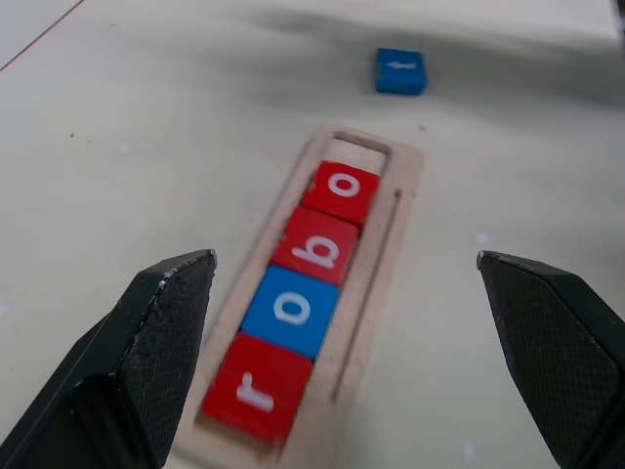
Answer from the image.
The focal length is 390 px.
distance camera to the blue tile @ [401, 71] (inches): 9.1
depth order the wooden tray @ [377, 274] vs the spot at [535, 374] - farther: wooden tray @ [377, 274]
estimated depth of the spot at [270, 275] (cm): 15.9
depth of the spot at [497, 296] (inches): 3.6
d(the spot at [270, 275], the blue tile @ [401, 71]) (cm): 15.4
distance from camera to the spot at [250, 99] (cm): 22.3
